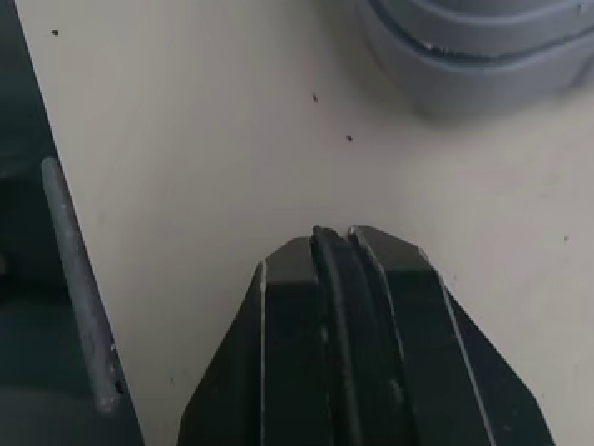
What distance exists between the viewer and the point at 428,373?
64 millimetres

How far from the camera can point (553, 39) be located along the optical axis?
0.269 feet

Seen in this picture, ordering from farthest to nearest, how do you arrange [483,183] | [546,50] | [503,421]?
1. [483,183]
2. [546,50]
3. [503,421]

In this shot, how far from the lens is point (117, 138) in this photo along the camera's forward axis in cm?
11.9

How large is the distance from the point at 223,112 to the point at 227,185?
1.4cm

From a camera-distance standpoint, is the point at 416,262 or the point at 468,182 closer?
the point at 416,262

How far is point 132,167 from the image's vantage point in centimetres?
11.7

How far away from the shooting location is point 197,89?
0.396 feet

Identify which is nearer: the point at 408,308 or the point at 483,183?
the point at 408,308

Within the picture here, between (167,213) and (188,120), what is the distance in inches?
0.72

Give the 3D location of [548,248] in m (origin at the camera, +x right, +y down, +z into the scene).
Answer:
(0.039, 0.004, 0.102)

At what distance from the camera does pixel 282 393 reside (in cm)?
6.3

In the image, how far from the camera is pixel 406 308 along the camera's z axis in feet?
0.229

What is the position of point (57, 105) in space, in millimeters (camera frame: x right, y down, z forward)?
(-45, -22, 122)

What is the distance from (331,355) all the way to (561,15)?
0.049m

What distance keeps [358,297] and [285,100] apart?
0.055 m

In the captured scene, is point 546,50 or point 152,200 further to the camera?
point 152,200

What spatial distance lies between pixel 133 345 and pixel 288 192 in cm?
3.5

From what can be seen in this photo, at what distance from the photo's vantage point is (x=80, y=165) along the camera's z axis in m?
0.117

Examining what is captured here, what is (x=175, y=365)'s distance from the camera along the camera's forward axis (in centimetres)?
10.0

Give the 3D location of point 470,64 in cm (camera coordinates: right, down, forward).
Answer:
(2.3, -2.1, 8.5)

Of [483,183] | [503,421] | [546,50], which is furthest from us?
[483,183]
